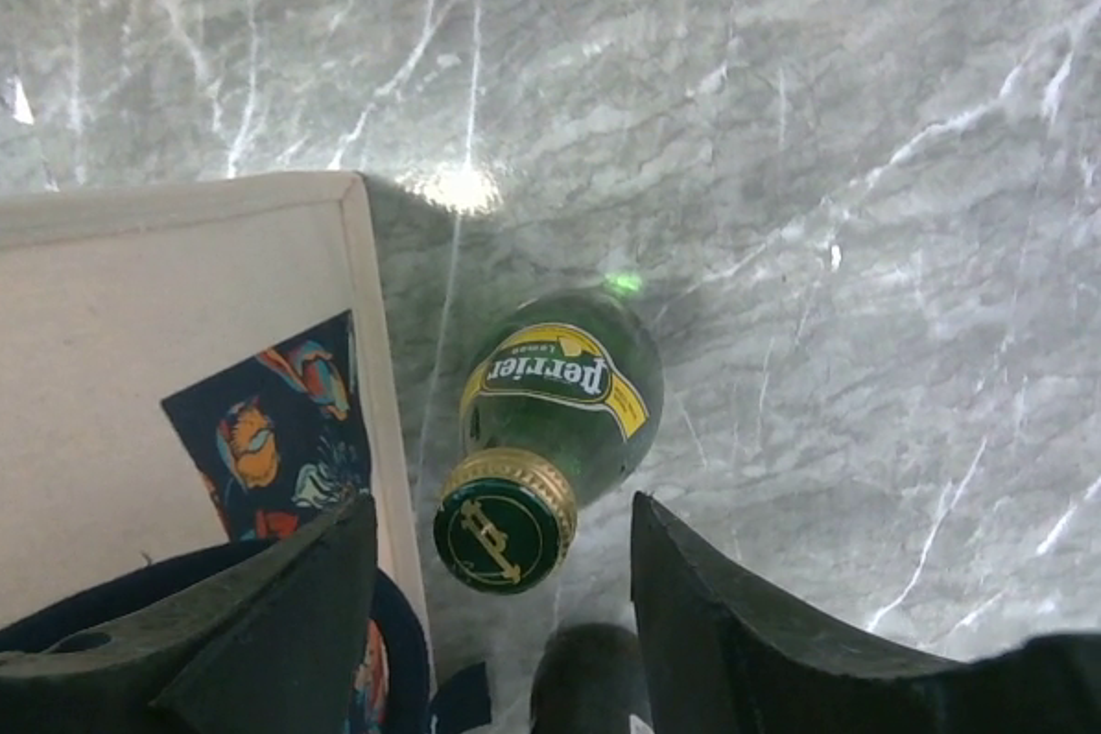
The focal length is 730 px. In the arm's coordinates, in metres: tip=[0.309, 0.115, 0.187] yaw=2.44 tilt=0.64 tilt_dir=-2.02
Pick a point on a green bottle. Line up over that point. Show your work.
Green bottle: pixel (561, 399)
Spot straight below the gripper: (498, 513)
Offset right in the image ≈ 0.006 m
Offset up in the image ≈ 0.014 m
Image right, in the arm's axes = (cos(yaw), sin(yaw)) = (cos(2.44), sin(2.44)) = (-0.764, 0.645)
Image up, in the arm's axes = (-sin(yaw), cos(yaw)) = (-0.645, -0.764)
Move = offset right × image right + offset up × image up = 0.006 × (-0.764, 0.645) + 0.014 × (-0.645, -0.764) = (-0.014, -0.007) m
Target = tip + move = (0.309, 0.115) + (-0.014, -0.007) = (0.295, 0.108) m
Distance to move = √((-0.014)² + (-0.007)²) = 0.016 m
Lined up to begin with (within 0.02 m)? 0.016 < 0.02, so yes
